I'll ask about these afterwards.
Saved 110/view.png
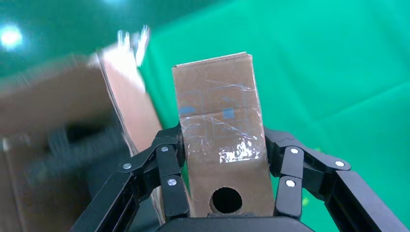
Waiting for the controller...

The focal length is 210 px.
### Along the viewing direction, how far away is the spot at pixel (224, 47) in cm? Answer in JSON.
{"answer_cm": 43.0}

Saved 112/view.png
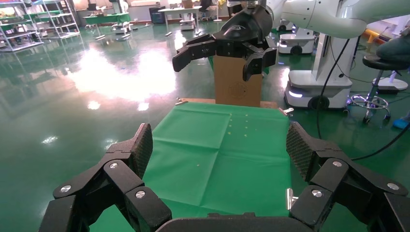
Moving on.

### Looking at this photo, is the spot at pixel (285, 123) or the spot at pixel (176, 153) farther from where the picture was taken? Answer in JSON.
{"answer": "spot at pixel (285, 123)"}

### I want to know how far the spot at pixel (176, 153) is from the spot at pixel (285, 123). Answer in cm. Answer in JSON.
{"answer_cm": 56.8}

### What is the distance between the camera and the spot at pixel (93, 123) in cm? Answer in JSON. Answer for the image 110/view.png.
{"answer_cm": 41.8}

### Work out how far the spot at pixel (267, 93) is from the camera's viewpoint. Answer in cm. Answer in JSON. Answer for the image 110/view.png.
{"answer_cm": 40.8}

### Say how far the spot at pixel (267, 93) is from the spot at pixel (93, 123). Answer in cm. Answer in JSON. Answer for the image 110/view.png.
{"answer_cm": 35.0}

